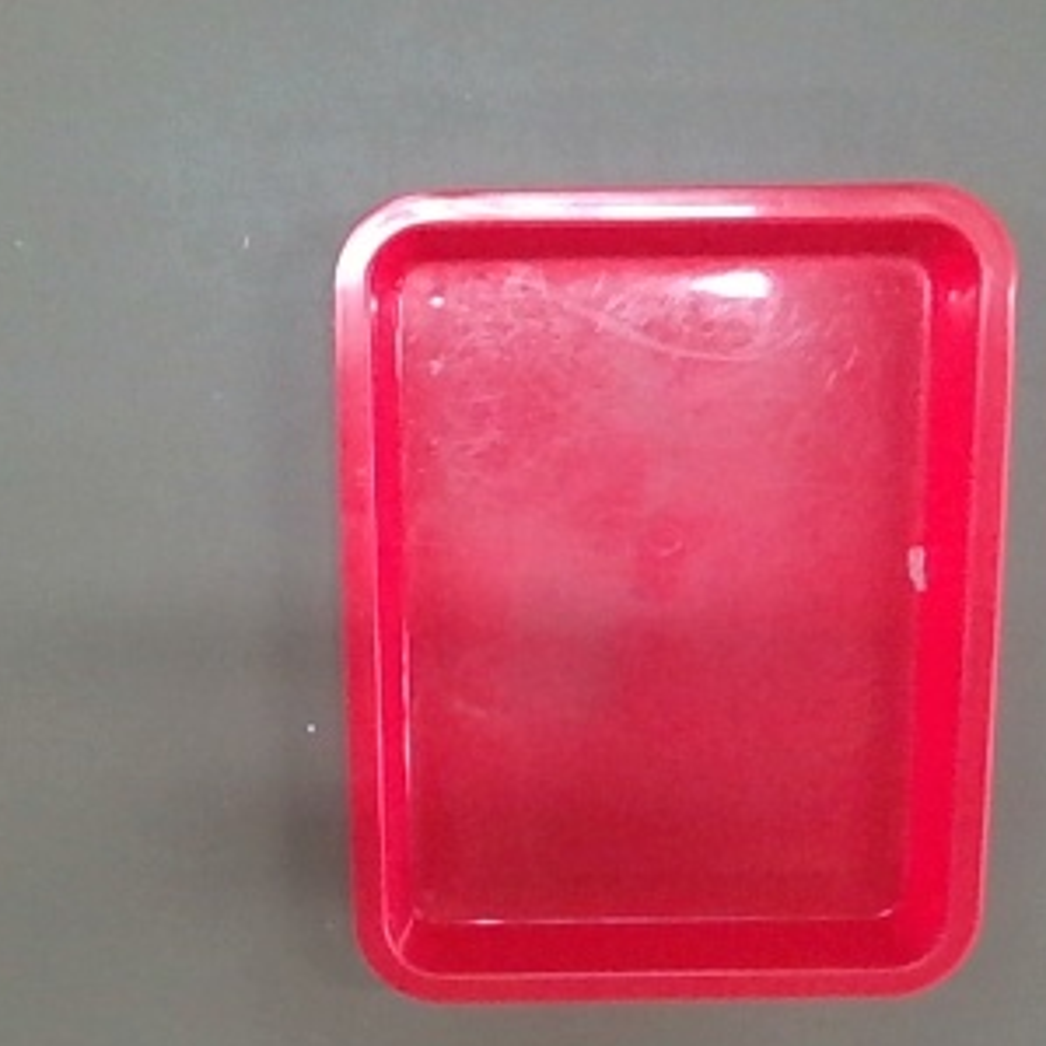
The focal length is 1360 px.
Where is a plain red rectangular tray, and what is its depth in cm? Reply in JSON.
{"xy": [673, 585], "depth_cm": 57.2}
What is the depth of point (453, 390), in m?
0.559
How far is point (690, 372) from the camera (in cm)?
55.5
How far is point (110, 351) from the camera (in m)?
0.559
